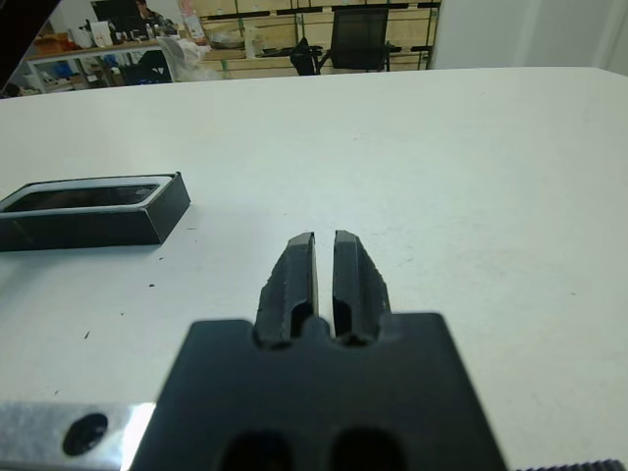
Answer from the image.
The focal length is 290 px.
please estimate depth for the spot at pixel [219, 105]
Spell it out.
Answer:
Forty-three centimetres.
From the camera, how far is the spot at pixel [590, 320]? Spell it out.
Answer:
Eleven centimetres.
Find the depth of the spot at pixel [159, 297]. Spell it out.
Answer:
Thirteen centimetres.
